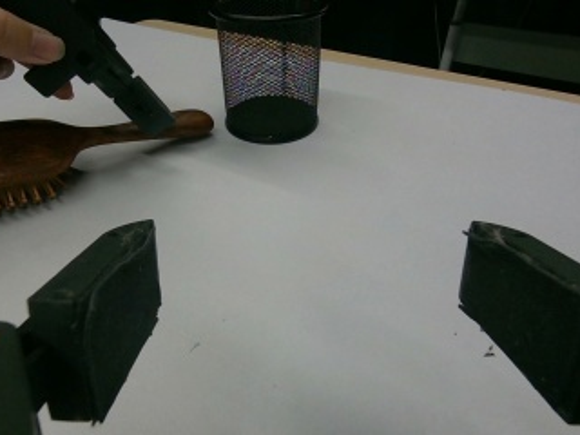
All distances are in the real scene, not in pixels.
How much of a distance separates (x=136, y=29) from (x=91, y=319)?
628mm

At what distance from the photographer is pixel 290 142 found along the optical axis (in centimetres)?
32.7

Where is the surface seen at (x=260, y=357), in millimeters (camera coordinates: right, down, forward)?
(-14, 64, 179)

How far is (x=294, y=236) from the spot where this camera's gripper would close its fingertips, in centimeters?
12.8

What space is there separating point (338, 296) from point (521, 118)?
269mm

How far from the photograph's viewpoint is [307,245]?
0.235 m

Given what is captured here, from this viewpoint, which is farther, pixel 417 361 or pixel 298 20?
pixel 298 20

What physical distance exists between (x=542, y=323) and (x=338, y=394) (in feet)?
0.360

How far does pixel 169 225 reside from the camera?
248 mm

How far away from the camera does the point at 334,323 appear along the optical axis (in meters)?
0.194

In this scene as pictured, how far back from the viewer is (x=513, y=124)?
0.350m

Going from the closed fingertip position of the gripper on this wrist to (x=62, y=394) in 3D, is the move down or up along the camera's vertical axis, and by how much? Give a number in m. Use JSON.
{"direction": "down", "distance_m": 0.023}

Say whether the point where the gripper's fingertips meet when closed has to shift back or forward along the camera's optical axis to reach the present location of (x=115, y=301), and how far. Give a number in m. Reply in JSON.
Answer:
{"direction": "back", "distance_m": 0.042}

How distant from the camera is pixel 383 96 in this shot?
1.297ft

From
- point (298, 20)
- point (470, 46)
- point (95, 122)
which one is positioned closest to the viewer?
point (298, 20)

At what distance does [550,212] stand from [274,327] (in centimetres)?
19.6

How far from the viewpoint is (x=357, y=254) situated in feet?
0.754

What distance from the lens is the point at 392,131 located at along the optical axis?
34.0 centimetres

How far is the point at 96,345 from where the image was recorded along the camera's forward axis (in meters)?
0.065

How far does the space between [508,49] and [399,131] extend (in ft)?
4.348

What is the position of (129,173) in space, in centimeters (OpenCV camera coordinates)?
(-12.1, -3.4, 29.2)

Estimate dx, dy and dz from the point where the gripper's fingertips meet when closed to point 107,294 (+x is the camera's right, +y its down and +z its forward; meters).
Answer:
(-0.036, 0.007, -0.045)

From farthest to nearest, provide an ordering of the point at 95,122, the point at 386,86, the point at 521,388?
the point at 386,86 → the point at 95,122 → the point at 521,388

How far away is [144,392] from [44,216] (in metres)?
0.153

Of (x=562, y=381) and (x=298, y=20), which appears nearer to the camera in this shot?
(x=562, y=381)

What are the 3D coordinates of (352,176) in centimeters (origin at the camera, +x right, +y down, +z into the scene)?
(4.5, -3.0, 28.9)

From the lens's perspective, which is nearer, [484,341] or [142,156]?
[484,341]
